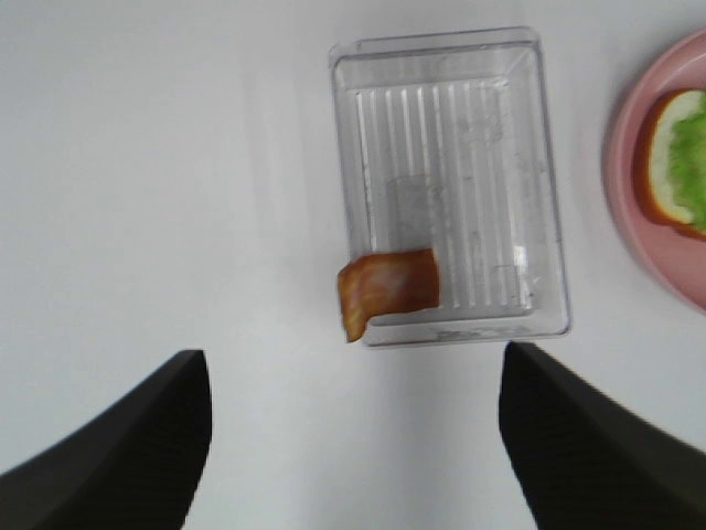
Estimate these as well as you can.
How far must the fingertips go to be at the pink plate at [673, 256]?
34.2 cm away.
